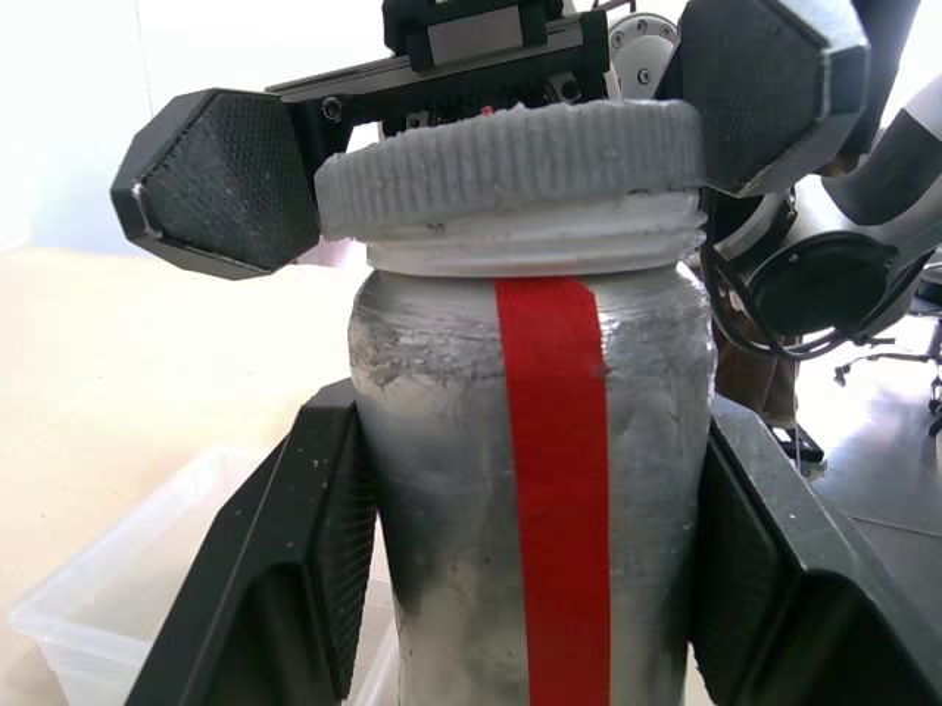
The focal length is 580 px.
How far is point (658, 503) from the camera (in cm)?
6.5
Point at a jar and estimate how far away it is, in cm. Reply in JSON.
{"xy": [530, 484], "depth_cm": 6.2}
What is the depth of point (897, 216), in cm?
27.6
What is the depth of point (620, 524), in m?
0.064
